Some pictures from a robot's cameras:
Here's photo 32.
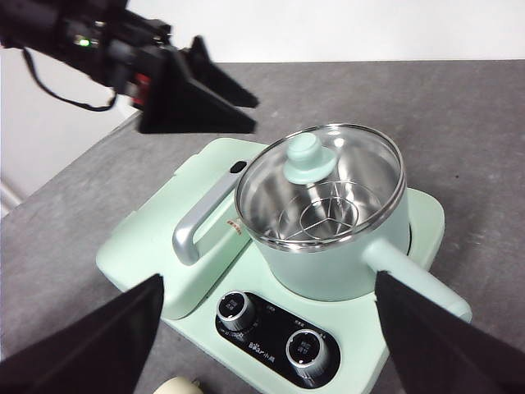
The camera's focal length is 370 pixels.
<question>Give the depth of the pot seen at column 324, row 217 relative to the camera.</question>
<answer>The depth is 36.6 cm.</answer>
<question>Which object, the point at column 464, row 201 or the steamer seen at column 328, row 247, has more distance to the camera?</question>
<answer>The point at column 464, row 201 is the farther one.</answer>
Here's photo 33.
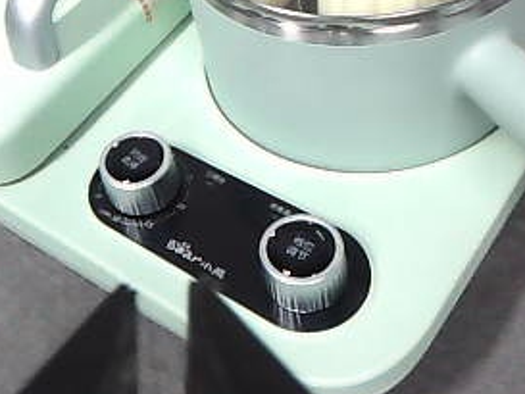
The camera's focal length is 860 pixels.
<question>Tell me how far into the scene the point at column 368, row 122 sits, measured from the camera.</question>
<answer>It's about 35.7 cm away.</answer>
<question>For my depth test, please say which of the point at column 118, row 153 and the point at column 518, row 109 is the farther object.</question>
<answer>The point at column 118, row 153 is further.</answer>
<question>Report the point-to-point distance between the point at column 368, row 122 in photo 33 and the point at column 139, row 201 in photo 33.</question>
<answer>About 10.1 cm apart.</answer>
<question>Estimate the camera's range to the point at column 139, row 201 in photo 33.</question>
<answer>Looks like 37.1 cm.</answer>
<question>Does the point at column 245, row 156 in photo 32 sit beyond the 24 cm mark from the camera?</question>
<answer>Yep.</answer>
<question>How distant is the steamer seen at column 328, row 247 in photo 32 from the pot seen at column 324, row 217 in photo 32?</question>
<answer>7.6 cm or so.</answer>
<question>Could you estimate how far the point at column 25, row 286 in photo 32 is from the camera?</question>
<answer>Estimated at 60.4 cm.</answer>
